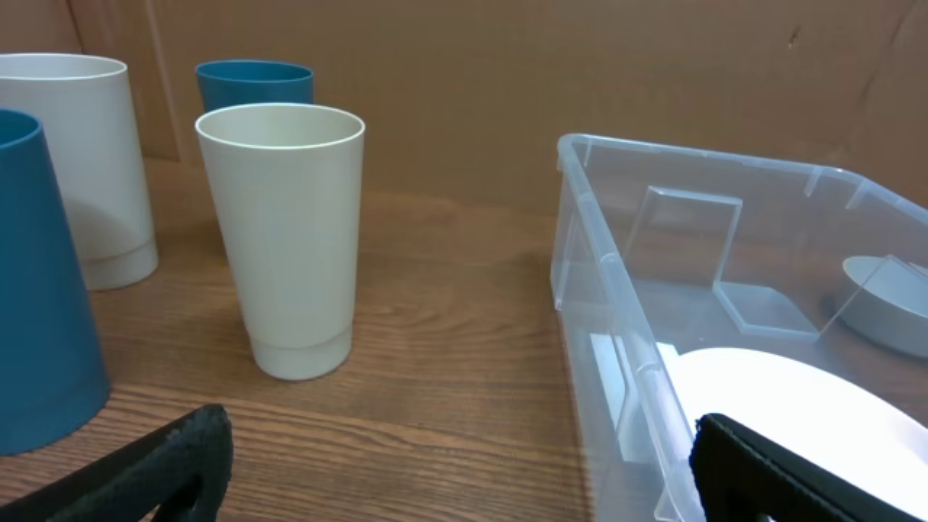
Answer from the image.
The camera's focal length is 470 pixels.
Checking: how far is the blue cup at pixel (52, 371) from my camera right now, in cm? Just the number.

24.9

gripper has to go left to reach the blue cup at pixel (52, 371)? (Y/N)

Y

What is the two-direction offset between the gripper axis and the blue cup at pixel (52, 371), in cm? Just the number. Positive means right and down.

[-22.0, 9.0]

